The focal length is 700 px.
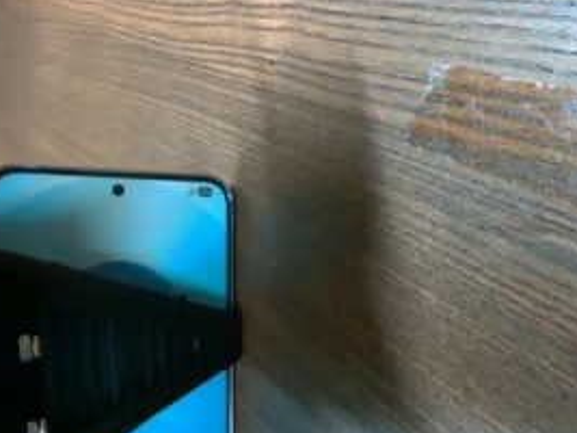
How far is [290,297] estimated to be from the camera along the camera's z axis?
0.19 meters

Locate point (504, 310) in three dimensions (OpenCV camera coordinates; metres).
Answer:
(0.039, 0.017, 0.124)

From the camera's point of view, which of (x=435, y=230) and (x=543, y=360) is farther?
(x=435, y=230)

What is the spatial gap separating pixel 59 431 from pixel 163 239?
6.0 cm

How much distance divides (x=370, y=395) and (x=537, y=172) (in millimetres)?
66

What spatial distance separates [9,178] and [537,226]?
0.14 meters

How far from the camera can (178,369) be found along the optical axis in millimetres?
194

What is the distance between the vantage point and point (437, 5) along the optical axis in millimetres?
142

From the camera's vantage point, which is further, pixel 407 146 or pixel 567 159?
pixel 407 146

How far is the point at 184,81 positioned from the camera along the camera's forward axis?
10.14 inches

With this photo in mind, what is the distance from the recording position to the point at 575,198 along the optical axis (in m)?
0.11

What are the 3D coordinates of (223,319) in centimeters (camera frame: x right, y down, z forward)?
(-1.8, 3.0, 20.6)

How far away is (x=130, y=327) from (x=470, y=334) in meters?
0.09

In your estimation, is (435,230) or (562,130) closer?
(562,130)

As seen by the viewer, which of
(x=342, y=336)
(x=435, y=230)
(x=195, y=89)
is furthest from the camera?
(x=195, y=89)

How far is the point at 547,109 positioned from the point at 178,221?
0.393ft

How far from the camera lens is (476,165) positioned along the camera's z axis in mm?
131

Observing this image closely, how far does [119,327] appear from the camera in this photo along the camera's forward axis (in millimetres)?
184

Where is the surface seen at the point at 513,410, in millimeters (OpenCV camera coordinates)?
(40, 34, 121)

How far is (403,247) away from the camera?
14.9 cm

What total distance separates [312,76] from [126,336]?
8.3cm

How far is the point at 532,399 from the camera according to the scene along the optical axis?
0.383 feet

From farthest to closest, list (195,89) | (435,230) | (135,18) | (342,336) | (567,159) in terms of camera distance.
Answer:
(135,18) > (195,89) > (342,336) > (435,230) > (567,159)
